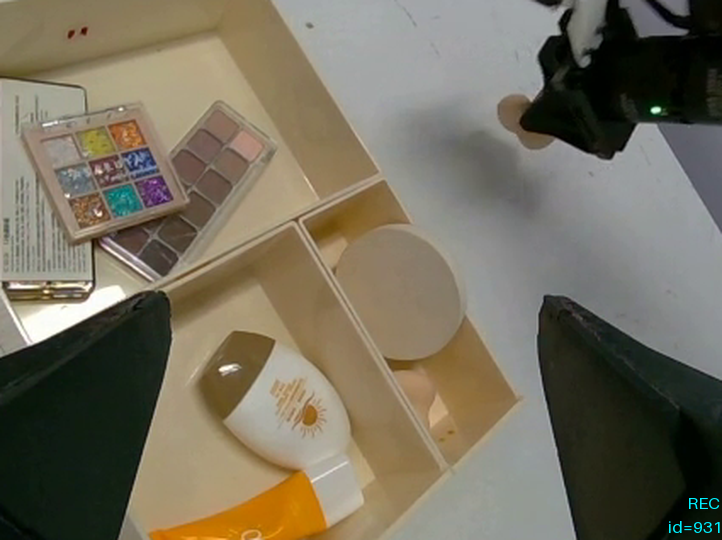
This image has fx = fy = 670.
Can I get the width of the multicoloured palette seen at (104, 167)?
7.1cm

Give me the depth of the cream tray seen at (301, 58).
42.7cm

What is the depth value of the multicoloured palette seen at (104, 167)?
38.0cm

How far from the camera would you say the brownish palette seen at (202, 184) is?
42.2cm

